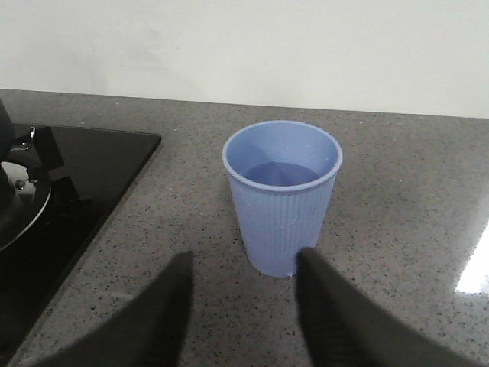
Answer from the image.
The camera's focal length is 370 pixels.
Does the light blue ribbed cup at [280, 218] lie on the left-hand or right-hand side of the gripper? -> Right.
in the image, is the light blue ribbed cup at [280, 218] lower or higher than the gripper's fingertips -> Higher.
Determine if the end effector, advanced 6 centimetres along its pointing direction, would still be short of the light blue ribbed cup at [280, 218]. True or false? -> True.
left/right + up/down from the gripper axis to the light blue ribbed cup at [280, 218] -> Right: 2.3 centimetres; down: 4.2 centimetres.
